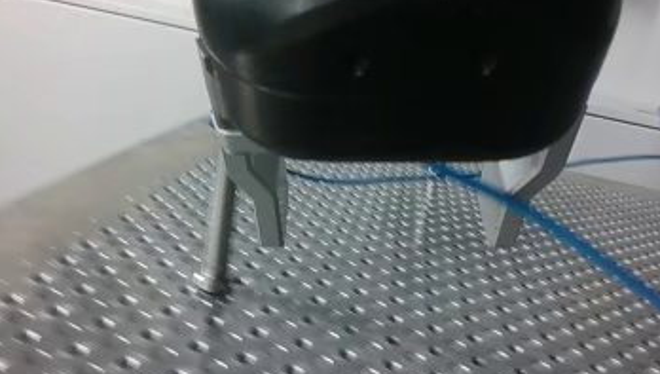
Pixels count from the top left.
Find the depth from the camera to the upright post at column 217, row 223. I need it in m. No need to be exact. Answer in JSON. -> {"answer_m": 0.27}
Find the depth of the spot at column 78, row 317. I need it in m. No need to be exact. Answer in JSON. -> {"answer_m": 0.24}
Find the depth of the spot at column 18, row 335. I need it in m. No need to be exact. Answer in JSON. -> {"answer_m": 0.22}
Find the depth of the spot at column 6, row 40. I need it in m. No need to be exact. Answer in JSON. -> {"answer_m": 1.26}
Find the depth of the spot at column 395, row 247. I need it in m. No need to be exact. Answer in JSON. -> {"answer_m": 0.37}
